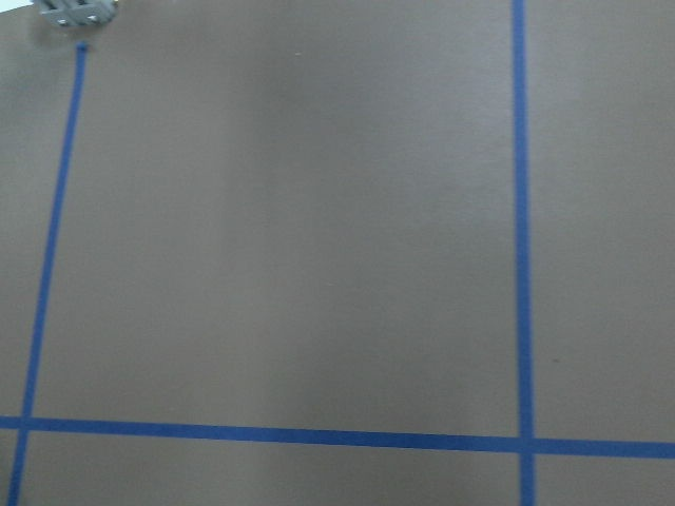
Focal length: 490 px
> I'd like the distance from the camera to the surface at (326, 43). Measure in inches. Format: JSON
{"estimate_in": 16.2}
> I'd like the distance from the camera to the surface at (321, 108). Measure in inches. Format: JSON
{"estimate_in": 15.7}
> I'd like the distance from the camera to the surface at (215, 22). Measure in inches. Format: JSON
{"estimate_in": 17.0}
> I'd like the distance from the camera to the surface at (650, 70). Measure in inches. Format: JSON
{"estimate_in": 14.4}
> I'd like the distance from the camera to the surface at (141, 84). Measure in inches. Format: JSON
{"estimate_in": 16.9}
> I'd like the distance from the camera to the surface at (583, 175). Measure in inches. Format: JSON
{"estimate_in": 14.3}
